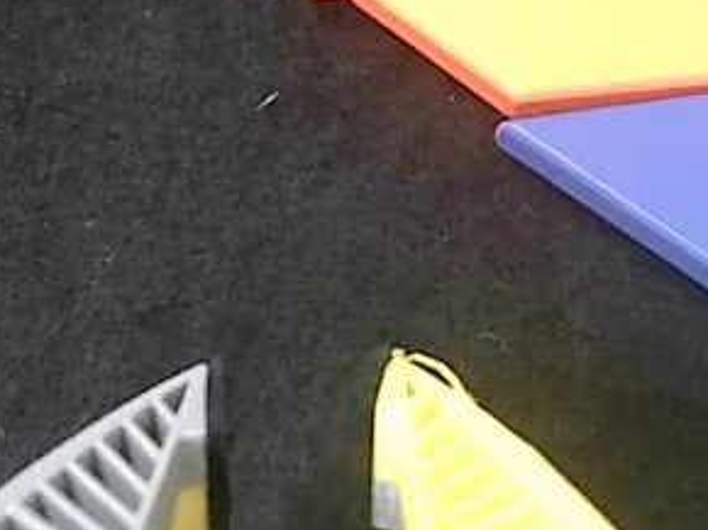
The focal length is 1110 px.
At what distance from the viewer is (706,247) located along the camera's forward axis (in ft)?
0.506

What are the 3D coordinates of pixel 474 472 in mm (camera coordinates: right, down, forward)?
(12, 21, 114)

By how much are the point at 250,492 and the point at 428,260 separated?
42 millimetres

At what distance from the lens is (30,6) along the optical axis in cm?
18.0

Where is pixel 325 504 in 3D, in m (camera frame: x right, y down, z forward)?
(-0.004, 0.033, 0.154)

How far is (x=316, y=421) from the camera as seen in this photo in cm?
15.8

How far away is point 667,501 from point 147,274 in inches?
3.12

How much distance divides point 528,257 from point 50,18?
0.087 meters

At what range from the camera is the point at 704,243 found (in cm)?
15.4

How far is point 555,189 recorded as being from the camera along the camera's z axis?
0.165 meters

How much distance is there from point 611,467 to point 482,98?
0.057 meters

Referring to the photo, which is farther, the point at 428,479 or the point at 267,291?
the point at 267,291

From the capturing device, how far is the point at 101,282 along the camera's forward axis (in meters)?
0.166

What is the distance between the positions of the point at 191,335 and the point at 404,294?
0.032 meters

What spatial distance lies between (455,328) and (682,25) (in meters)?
0.055

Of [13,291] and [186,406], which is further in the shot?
[13,291]

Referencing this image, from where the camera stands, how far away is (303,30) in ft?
0.575

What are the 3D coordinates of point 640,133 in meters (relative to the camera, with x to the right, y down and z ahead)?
(0.040, -0.019, 0.160)

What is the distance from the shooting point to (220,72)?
0.572 ft

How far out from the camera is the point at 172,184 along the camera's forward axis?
0.169m
